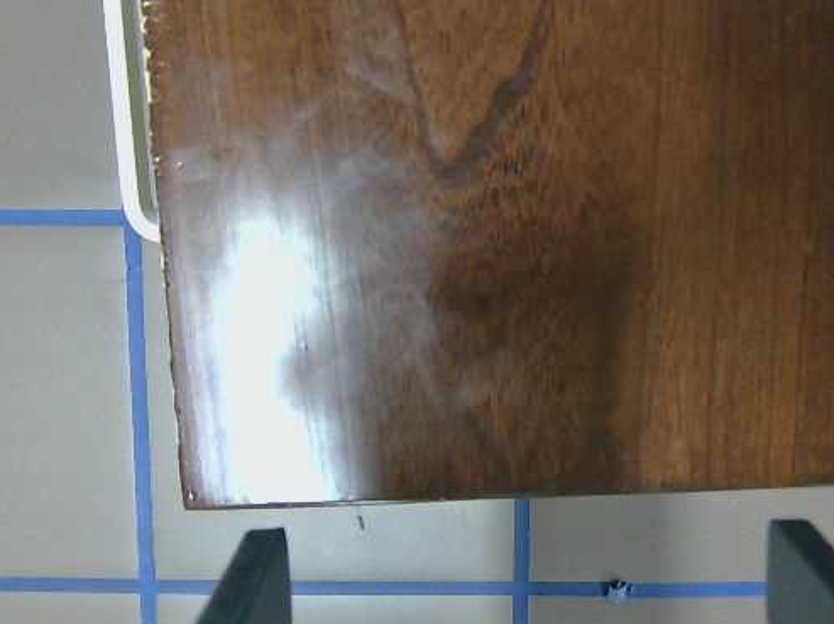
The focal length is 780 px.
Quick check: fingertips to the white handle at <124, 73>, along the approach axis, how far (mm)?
168
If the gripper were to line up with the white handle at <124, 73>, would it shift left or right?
left
